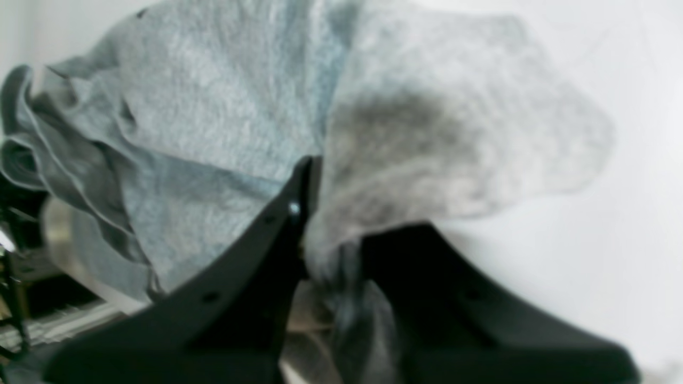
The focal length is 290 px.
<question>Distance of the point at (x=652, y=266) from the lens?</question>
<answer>approx. 7.9 cm</answer>
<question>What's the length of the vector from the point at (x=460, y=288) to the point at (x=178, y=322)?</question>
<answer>approx. 5.4 cm</answer>
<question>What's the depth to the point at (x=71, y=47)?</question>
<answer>approx. 31.5 cm</answer>
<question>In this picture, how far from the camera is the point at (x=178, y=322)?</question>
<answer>approx. 5.0 cm</answer>
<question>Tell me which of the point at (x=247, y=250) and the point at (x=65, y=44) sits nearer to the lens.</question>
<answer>the point at (x=247, y=250)</answer>
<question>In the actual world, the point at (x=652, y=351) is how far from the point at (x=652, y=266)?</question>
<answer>approx. 2.5 cm</answer>
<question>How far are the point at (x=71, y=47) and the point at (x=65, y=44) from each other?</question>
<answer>approx. 2.3 cm</answer>
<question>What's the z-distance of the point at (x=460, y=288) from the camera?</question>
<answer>approx. 6.0 cm</answer>
